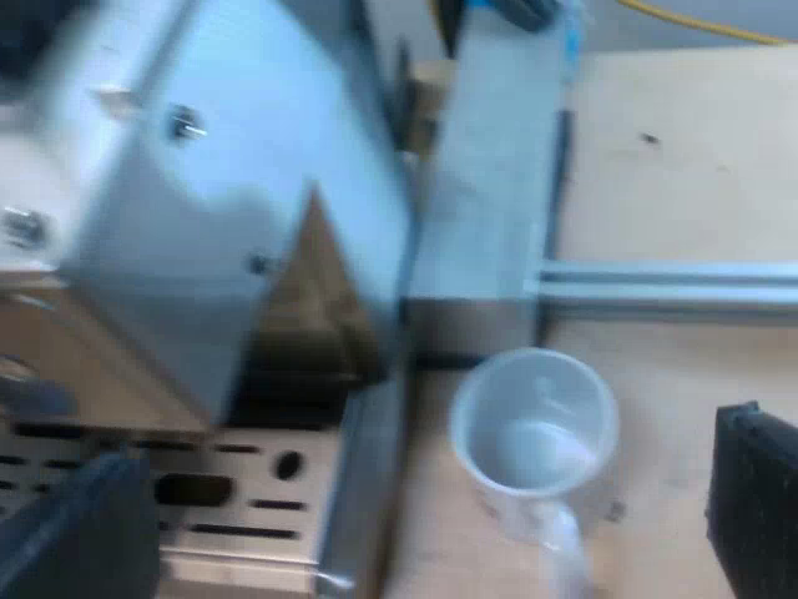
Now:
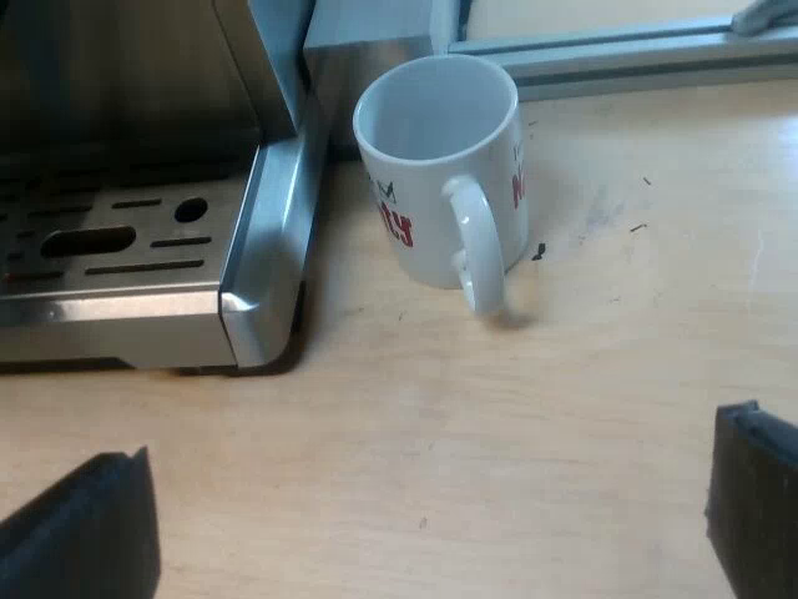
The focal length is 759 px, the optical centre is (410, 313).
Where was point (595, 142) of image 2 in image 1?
[677, 384]
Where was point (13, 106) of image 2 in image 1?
hidden
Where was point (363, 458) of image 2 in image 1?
out of view
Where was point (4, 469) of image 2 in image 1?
out of view
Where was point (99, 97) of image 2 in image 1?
hidden
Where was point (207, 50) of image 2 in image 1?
[313, 324]
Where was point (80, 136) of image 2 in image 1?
hidden
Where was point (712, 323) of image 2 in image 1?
out of view
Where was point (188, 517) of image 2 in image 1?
out of view
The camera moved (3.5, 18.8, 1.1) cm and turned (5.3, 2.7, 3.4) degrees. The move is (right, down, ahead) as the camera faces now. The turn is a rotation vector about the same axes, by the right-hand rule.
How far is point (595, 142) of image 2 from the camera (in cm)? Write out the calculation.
Same point in image 1: (677, 384)
Lens distortion: small
Without the rotation = (677, 384) rotated by (-5.3, -2.7, -3.4) degrees = (646, 439)
Shift in y = 439 - 142 = 297 px
Pixels from centre = 439 - 313 = 126 px
Depth = (focal length * move down - pixels from centre * move ahead) / shift = (759 * 18.8 - 126 * 1.1) / 297 = (14269.2 - 138.6) / 297 = 14130.6 / 297 = 47.6 cm
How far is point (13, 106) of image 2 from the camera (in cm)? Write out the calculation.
Same point in image 1: hidden, so can't triangulate
Depth by eye: about 44.4 cm
